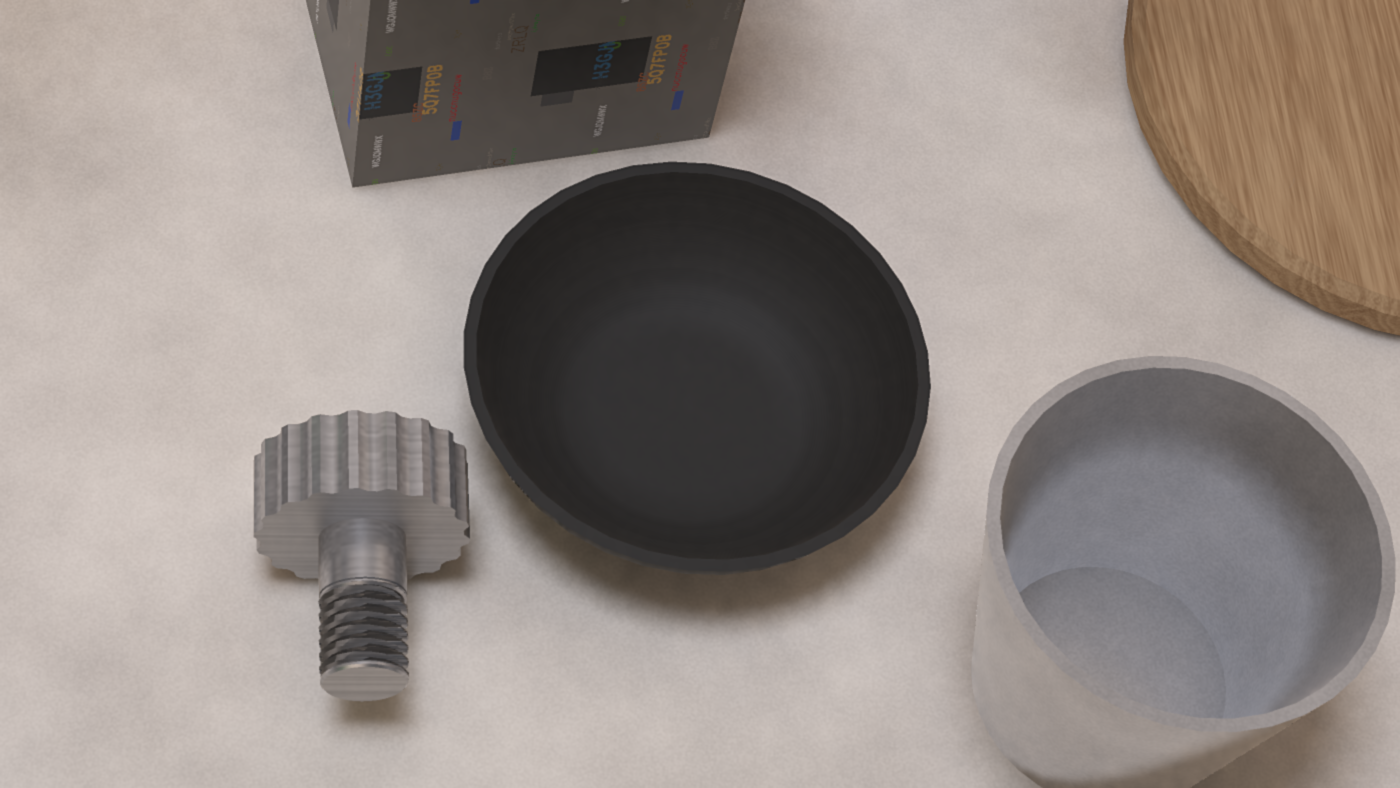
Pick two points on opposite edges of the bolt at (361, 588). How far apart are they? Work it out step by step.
Real span ≈ 6.3 cm
Opposite edges: (361, 411), (361, 700)
Apparent span = 700 − 411 = 289 px
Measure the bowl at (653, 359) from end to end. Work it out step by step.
Real span ≈ 10.9 cm
Opposite edges: (465, 322), (927, 414)
Apparent span = √((927 − 465)² + (414 − 322)²) = 471 px
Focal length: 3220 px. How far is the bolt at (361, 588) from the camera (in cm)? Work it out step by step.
Depth = focal length × real span ÷ apparent span = 3220 × 6.3 ÷ 289 = 70.2 cm
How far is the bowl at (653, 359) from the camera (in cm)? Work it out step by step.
Depth = focal length × real span ÷ apparent span = 3220 × 10.9 ÷ 471 = 74.5 cm
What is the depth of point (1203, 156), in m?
0.813
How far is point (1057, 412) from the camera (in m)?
0.702
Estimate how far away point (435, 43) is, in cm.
74.2
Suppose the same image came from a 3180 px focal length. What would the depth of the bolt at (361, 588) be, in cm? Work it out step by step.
Depth = focal length × real span ÷ apparent span = 3180 × 6.3 ÷ 289 = 69.3 cm
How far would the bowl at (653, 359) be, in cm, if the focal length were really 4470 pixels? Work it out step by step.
Depth = focal length × real span ÷ apparent span = 4470 × 10.9 ÷ 471 = 103.4 cm
